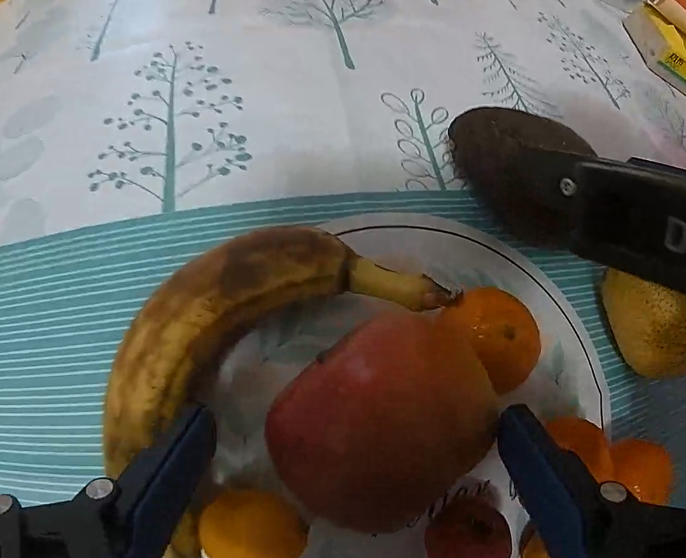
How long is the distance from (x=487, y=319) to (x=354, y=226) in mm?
71

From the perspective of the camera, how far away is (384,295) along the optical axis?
0.458 feet

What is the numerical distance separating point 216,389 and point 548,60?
320 millimetres

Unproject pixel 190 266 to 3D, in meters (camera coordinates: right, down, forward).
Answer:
(-0.052, -0.005, 0.127)

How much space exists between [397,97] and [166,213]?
0.445 ft

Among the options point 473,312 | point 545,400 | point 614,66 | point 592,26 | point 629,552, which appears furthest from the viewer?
point 592,26

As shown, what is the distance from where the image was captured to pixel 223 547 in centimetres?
9.8

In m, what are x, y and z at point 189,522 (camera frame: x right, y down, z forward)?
(-0.050, 0.077, 0.101)

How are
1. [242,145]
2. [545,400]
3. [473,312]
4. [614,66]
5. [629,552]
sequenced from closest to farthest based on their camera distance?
[629,552] < [473,312] < [545,400] < [242,145] < [614,66]

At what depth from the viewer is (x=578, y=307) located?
0.171 meters

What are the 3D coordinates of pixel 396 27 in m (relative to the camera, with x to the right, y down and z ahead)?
(0.035, -0.172, 0.226)

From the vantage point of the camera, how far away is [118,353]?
115 millimetres

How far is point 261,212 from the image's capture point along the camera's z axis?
0.543 ft

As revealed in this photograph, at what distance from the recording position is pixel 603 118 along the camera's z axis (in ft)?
0.757

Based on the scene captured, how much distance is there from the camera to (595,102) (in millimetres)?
236

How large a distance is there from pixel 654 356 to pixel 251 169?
204mm

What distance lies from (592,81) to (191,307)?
1.103 ft

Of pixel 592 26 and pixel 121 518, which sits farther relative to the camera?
pixel 592 26

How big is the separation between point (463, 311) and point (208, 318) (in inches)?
3.38

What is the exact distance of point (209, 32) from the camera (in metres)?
0.206

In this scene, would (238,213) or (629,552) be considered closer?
(629,552)

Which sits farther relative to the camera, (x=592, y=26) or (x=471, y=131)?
(x=592, y=26)

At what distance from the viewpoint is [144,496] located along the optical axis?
0.068 m
